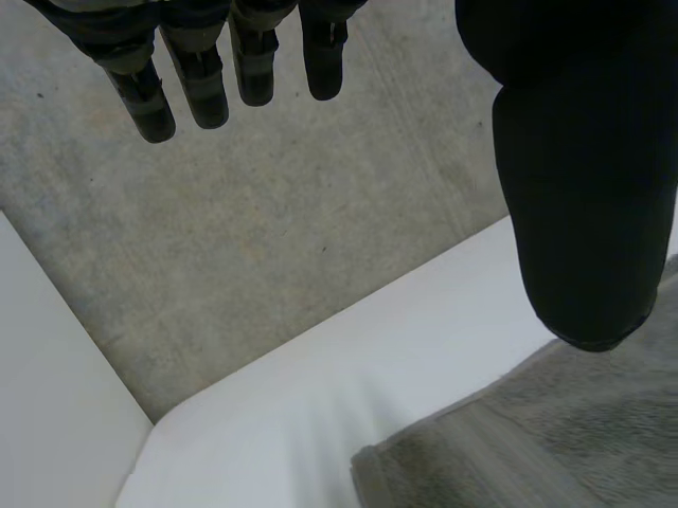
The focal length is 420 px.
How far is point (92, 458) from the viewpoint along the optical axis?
0.468m

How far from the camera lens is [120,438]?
20.93 inches

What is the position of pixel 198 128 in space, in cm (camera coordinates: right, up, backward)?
(-20.1, 18.3, -58.8)

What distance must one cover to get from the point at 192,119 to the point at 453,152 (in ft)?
1.301

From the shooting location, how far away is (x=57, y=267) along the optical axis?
583 millimetres

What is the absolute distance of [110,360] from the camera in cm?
61.3

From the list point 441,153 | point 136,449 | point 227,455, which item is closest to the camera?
point 227,455

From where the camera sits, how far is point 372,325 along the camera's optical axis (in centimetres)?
58.0

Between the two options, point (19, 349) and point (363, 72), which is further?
point (363, 72)

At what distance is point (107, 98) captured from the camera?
563 millimetres

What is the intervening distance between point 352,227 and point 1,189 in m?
0.487

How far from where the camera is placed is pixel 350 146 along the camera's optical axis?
2.060 feet

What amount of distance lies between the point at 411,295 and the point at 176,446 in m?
0.367

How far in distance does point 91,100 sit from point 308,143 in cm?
30.0

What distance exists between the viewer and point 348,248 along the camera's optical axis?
65.0cm

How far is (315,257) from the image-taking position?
64.4cm

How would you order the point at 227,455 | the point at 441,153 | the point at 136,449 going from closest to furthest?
1. the point at 227,455
2. the point at 136,449
3. the point at 441,153

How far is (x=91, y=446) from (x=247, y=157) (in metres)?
0.417

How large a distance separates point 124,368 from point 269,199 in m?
0.334

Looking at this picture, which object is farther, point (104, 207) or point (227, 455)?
point (104, 207)

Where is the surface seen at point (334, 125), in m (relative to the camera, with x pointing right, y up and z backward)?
(-0.009, 0.197, -0.619)

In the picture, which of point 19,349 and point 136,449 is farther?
point 136,449

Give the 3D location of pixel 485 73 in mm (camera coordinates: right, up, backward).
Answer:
(228, 288, -647)
